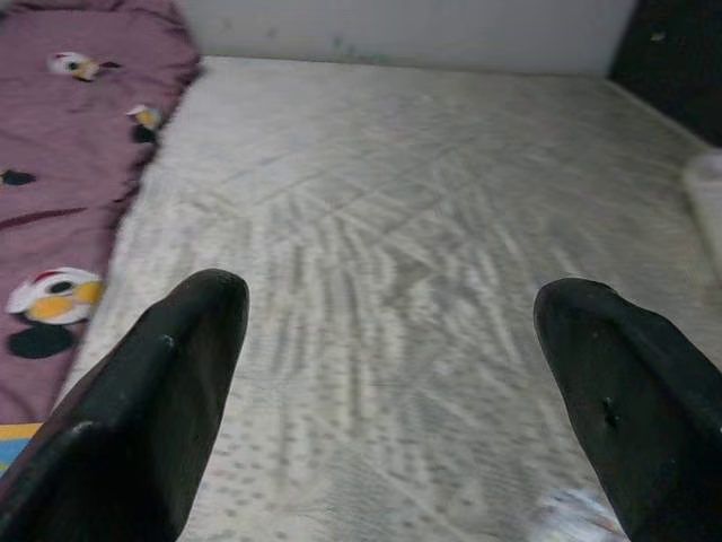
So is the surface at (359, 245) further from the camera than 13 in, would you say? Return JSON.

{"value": true}

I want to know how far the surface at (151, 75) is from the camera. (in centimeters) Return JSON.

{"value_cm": 100.5}

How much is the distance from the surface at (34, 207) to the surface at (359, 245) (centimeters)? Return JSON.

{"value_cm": 45.5}

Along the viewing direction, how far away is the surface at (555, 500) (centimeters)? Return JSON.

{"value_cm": 38.9}

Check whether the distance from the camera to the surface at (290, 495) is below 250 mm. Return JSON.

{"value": false}

